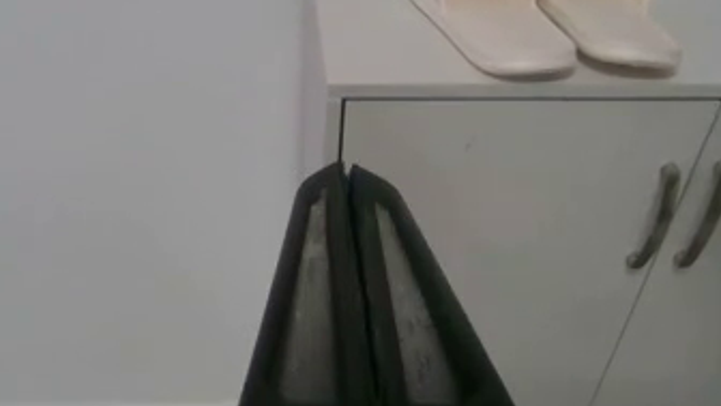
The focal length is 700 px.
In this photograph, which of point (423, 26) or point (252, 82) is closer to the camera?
point (423, 26)

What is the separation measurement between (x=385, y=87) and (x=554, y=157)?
0.356ft

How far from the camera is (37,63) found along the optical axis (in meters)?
0.557

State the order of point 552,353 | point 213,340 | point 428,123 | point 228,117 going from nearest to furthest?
point 428,123 → point 552,353 → point 228,117 → point 213,340

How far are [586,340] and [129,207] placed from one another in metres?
0.416

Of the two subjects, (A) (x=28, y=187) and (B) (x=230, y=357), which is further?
(B) (x=230, y=357)

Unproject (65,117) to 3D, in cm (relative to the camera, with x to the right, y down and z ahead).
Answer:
(-25.9, -7.5, 58.8)

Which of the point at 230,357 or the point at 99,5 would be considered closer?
the point at 99,5

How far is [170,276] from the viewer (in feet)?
2.312

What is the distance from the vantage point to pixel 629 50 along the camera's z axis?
0.374m

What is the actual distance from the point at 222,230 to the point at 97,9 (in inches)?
9.45

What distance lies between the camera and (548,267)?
44.7 centimetres

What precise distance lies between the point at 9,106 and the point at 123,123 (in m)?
0.097

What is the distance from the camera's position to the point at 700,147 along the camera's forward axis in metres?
0.409

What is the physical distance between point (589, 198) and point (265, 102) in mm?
298

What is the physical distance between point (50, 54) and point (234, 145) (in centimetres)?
17.3

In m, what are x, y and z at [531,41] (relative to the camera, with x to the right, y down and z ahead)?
(0.088, -0.085, 0.381)

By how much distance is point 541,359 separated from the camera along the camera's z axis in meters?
0.503

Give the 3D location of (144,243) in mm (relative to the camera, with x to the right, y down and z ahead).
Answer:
(-217, 41, 677)

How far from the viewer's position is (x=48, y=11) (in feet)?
1.756

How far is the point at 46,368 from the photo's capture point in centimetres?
76.1

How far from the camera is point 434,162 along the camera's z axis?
1.264 ft

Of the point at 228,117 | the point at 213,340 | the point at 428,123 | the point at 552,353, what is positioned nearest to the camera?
the point at 428,123
